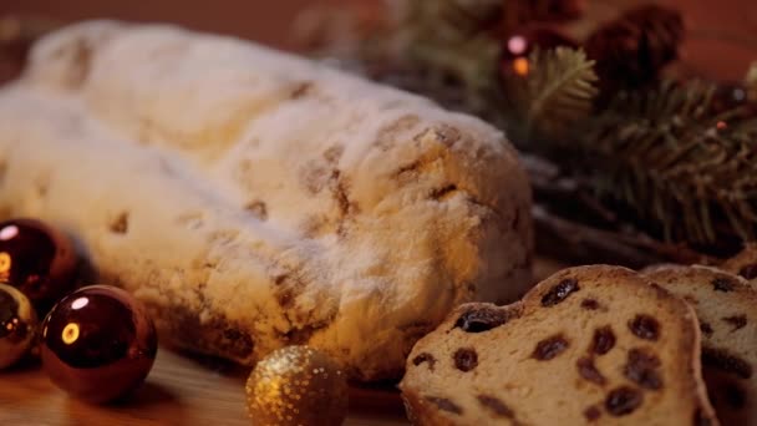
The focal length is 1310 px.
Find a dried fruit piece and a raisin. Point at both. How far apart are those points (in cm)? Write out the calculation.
Dried fruit piece: at (726, 361), depth ≈ 39.7 cm
Raisin: at (482, 319), depth ≈ 41.0 cm
Difference in the image plane ≈ 7.4 cm
Depth difference = 41.0 − 39.7 = 1.3 cm
Distance = √(difference in the image plane² + depth difference²) = √(7.4² + 1.3²) = 7.5 cm
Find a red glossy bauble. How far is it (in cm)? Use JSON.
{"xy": [98, 344], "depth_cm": 41.5}
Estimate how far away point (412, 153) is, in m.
0.44
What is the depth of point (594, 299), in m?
0.39
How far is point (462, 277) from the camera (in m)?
0.43
